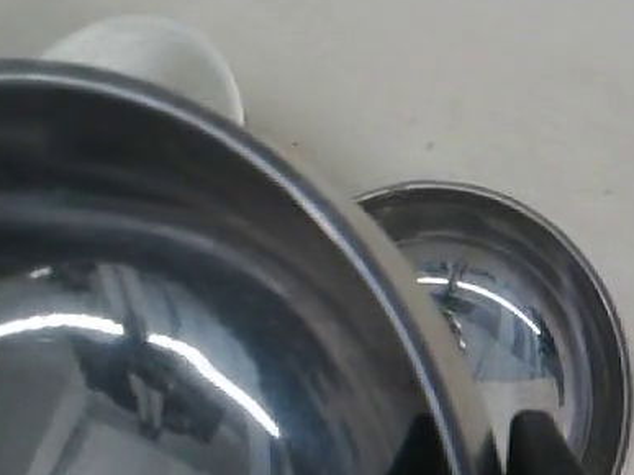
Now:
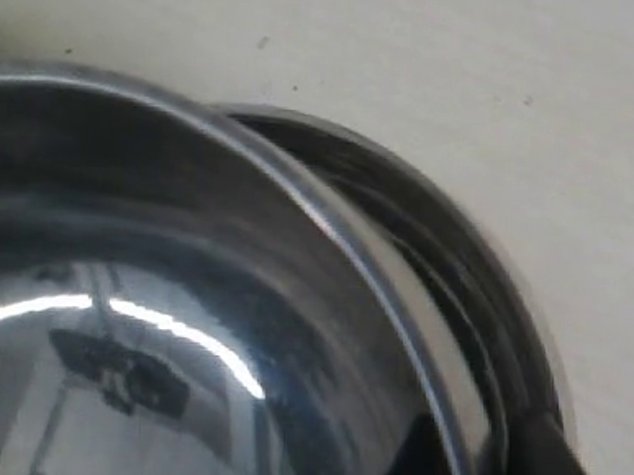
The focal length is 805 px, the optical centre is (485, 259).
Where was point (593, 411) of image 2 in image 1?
out of view
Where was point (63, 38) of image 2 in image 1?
[295, 134]
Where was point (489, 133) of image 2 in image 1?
[582, 211]
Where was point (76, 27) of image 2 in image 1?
[304, 127]
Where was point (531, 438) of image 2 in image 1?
on the gripper
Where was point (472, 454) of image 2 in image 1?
on the gripper
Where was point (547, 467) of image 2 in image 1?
on the gripper
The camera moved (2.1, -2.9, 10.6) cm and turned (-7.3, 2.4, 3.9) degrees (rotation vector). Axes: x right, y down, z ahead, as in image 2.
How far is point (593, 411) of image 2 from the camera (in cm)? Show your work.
Same point in image 1: out of view, so can't triangulate
Depth ≈ 19.7 cm
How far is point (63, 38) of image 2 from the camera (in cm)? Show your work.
Same point in image 1: (295, 134)
Lens distortion: small
Corrected for the turn = (295, 134) rotated by (7.3, -2.4, -3.9) degrees = (241, 39)
Shift in x = 241 - 63 = 178 px
Pixels from centre = 241 - 485 = -244 px
Depth = (focal length · move right - pixels from centre · move ahead) / shift = (805 · 2.1 - (-244) · 10.6) / 178 = (1690.5 - (-2586.4)) / 178 = 4276.9 / 178 = 24.0 cm
